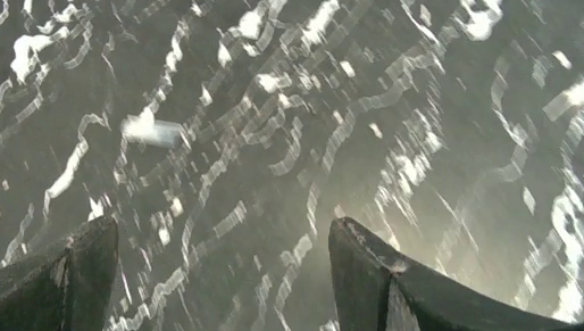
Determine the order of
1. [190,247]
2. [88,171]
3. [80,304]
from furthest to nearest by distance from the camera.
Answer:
[88,171] > [190,247] > [80,304]

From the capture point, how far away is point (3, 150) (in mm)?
370

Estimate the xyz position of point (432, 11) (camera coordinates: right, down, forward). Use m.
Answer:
(0.096, -0.106, 0.351)

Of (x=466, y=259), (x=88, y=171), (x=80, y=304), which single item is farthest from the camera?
(x=88, y=171)

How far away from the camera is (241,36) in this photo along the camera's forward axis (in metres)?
0.36

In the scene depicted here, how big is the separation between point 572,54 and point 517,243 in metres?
0.13

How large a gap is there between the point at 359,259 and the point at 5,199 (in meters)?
0.34

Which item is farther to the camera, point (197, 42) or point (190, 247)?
point (197, 42)

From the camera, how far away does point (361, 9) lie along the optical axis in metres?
0.36

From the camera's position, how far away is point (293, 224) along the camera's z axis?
13.01 inches

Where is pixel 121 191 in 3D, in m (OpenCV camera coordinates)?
(-0.125, 0.019, 0.350)

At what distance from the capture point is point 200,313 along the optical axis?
1.067ft

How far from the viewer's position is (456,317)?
7.2 centimetres

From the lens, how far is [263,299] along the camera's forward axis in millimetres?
322

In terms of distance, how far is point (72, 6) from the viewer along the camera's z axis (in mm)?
390

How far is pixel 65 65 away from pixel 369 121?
0.24 meters

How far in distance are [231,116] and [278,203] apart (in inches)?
2.83

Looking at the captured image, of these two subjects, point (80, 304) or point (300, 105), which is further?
point (300, 105)

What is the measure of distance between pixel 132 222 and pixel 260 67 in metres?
0.14

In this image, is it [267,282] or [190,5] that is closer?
[267,282]

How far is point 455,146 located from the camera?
1.079 feet

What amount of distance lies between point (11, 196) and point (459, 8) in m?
0.36

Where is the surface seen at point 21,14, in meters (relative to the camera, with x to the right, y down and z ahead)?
(-0.229, -0.128, 0.396)
